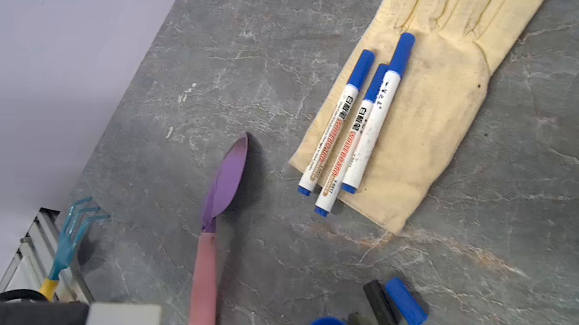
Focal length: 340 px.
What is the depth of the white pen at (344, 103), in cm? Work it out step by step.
Real size ≈ 13.7 cm
Edge pixels: (302, 193), (370, 51)
Size in pixels = √((370 - 302)² + (193 - 51)²) = 157 px
Distance = focal length · real size / size in pixels = 340 · 13.7 / 157 = 29.7 cm
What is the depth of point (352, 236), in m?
0.29
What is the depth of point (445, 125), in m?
0.26
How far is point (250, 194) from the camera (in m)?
0.36
